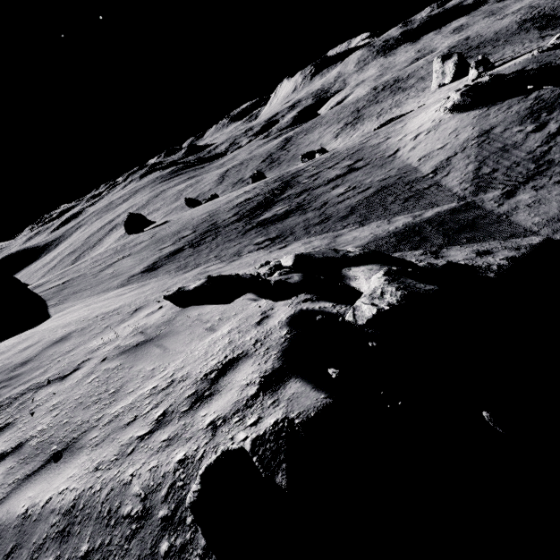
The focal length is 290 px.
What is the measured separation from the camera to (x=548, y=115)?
13.4 metres

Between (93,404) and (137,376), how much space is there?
0.69m

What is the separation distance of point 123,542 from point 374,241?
856 centimetres

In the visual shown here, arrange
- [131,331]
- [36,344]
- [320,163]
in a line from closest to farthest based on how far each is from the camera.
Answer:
[131,331] < [36,344] < [320,163]

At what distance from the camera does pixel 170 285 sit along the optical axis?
33.2 ft

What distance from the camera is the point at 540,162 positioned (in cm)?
1140

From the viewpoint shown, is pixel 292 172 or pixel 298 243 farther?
pixel 292 172

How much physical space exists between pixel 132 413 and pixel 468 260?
6840mm

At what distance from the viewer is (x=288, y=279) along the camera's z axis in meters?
4.44

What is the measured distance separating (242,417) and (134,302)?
790cm

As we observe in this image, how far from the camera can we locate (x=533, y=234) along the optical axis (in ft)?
26.1

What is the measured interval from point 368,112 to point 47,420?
243 feet

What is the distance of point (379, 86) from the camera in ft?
260

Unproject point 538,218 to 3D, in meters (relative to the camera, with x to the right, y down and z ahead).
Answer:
(7.79, -1.85, 8.55)

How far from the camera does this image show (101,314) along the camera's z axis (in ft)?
29.7

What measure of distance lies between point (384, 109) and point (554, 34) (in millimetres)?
28632

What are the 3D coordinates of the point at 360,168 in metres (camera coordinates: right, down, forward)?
(5.12, -7.04, 18.00)

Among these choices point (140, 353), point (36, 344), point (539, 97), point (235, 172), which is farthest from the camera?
point (235, 172)

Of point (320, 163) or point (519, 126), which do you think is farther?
point (320, 163)

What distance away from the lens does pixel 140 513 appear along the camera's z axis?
2.19m

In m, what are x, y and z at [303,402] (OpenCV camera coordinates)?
(0.20, 1.02, 2.40)

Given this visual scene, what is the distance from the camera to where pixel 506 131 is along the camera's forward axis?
1388 centimetres

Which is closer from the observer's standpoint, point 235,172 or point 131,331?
point 131,331
